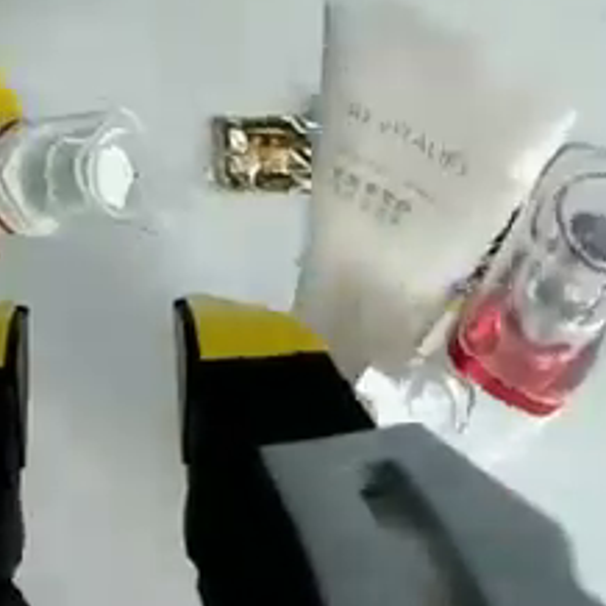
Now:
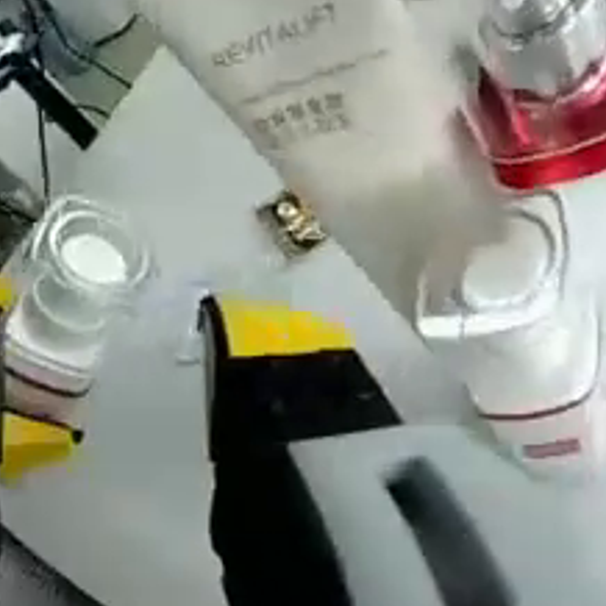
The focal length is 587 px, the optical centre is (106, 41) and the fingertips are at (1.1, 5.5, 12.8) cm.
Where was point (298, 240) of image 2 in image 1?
[231, 173]
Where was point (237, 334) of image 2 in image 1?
[209, 338]
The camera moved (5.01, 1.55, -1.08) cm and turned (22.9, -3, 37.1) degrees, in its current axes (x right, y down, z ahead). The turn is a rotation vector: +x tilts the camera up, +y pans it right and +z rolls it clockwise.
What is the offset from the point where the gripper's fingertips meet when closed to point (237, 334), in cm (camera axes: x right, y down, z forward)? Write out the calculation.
In image 1: (209, 338)
Lens distortion: too large to triangulate
Depth ≈ 9.1 cm
Right of the camera ≈ 2.3 cm
Down from the camera ≈ 5.1 cm
From the fingertips = (right, down, depth) - fingertips = (2.3, 5.1, 9.1) - (1.1, 5.5, 12.8) = (1.2, -0.4, -3.7) cm
Between the fingers? maybe
